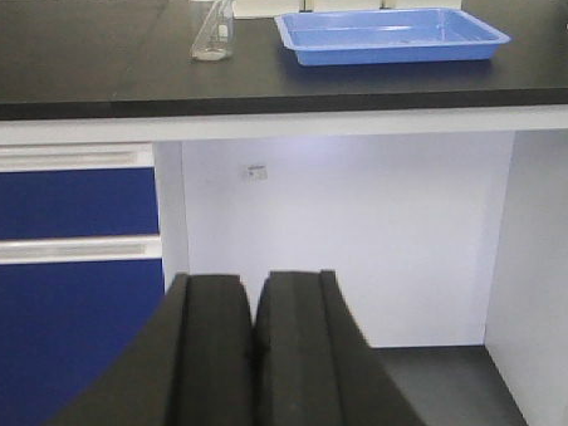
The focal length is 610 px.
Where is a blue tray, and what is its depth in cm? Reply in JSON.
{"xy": [425, 27], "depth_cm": 108.5}
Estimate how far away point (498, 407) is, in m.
1.272
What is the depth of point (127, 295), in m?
0.920
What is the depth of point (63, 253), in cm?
89.0
